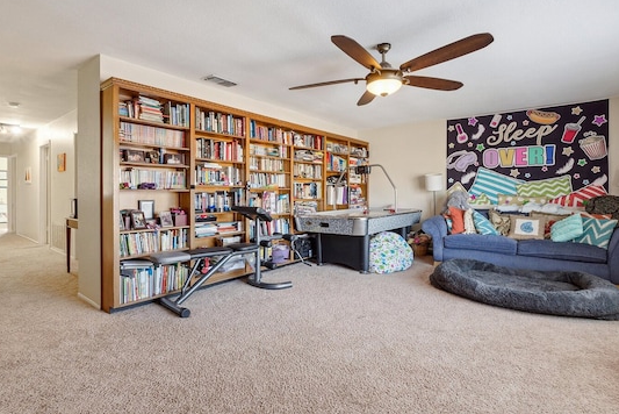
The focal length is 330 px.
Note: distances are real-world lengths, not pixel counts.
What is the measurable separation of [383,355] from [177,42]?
112 inches

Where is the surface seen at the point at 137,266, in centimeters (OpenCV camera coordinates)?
(-157, 54, 306)

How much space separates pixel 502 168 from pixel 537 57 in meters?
2.38

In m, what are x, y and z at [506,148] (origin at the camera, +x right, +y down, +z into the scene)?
(3.00, -0.90, 5.08)

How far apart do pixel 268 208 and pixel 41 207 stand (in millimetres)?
4947

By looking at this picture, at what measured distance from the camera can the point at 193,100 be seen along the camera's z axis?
11.5 feet

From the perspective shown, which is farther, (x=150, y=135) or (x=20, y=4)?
(x=150, y=135)

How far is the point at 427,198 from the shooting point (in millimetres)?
5813

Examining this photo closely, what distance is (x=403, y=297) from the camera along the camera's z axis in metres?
3.35

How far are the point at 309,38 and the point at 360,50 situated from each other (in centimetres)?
61

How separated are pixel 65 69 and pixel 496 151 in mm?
5658

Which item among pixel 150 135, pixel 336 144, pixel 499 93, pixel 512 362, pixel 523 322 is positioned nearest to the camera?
pixel 512 362

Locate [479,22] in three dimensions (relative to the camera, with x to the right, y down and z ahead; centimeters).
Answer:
(123, -134, 240)

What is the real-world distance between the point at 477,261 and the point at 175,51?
391 cm

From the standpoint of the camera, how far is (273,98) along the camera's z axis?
14.3 ft

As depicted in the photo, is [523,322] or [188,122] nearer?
[523,322]

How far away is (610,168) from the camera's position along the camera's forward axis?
4.38 m

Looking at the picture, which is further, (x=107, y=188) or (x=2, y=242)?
(x=2, y=242)

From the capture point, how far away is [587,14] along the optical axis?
2.30 metres

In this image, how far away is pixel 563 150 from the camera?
467cm

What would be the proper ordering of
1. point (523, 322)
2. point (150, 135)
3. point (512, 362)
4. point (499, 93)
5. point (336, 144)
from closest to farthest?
point (512, 362) → point (523, 322) → point (150, 135) → point (499, 93) → point (336, 144)

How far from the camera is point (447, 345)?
7.59 ft

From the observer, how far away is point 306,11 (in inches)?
88.2
